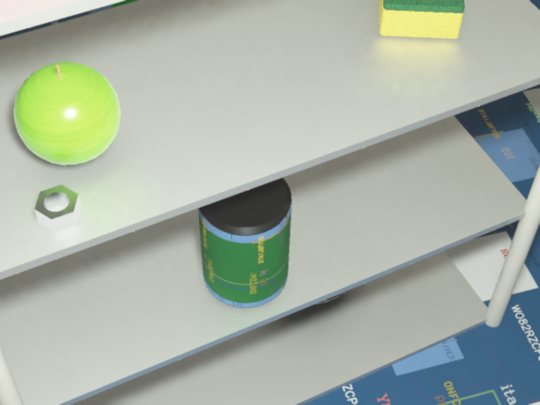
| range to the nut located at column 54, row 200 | 605 mm |
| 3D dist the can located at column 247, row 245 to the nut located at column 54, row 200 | 165 mm |
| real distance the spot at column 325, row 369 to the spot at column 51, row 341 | 314 mm |
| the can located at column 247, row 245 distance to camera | 707 mm |
